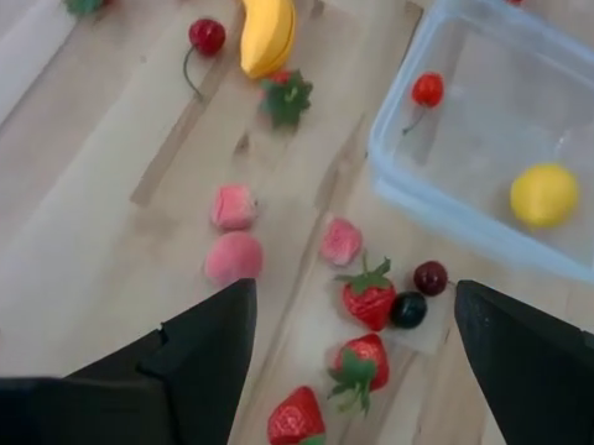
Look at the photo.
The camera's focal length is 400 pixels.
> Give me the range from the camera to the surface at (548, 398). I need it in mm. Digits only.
67
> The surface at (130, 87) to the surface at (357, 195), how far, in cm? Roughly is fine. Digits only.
18
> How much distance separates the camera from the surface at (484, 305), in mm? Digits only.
88
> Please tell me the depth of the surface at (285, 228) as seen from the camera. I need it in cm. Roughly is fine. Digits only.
27
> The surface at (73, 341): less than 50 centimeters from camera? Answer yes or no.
yes
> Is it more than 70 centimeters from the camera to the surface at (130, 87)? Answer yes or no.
no
